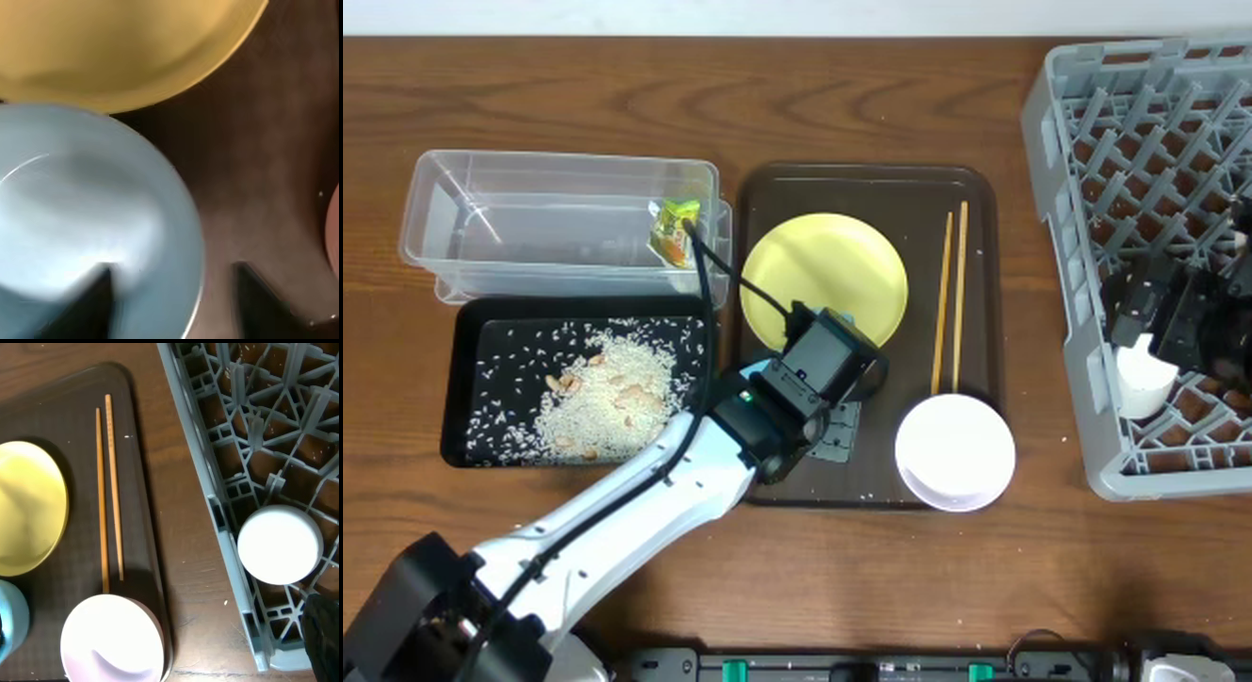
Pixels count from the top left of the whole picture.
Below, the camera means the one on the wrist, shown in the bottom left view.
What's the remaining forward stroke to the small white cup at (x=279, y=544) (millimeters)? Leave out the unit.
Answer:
123
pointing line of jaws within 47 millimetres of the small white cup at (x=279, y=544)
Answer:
No.
